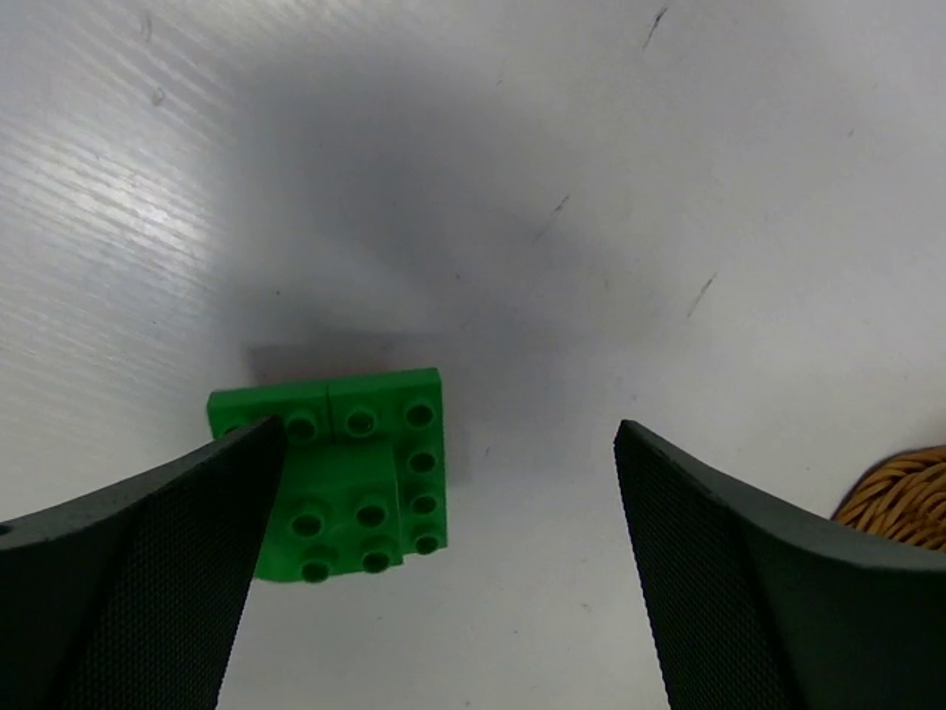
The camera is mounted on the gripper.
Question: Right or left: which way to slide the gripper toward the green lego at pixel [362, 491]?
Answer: left

